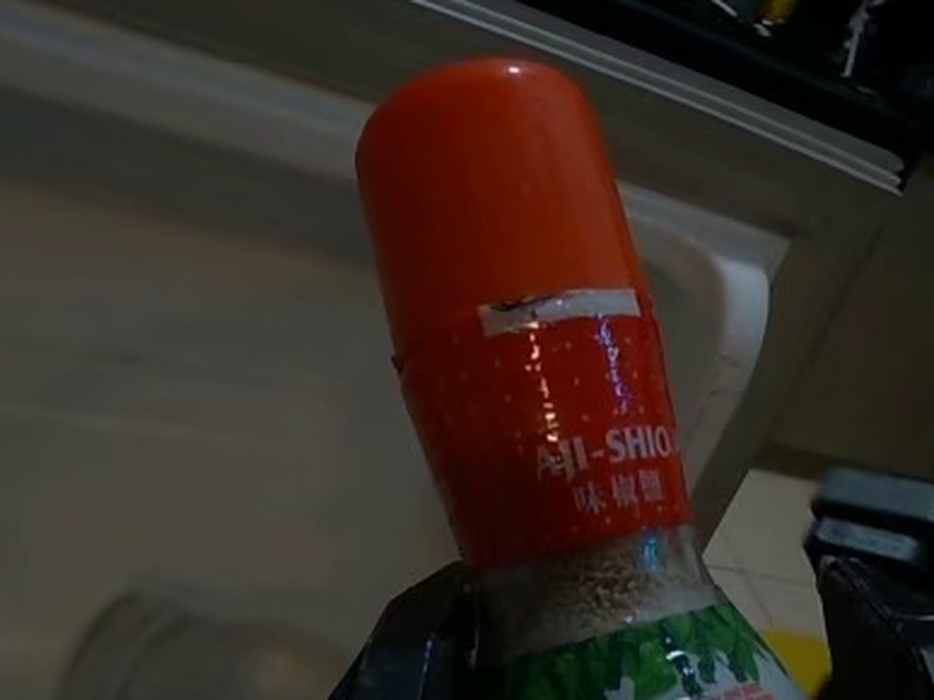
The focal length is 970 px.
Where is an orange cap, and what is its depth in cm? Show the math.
Location: (486, 167)
Edge pixels: (369, 225), (608, 165)
Apparent span = sqrt((608 - 369)**2 + (225 - 165)**2) = 246 px
True span ~ 2.4 cm
Depth = focal length * true span / apparent span = 970 * 2.4 / 246 = 9.5 cm
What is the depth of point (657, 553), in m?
0.088
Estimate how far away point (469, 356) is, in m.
0.088
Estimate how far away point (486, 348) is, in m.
0.088
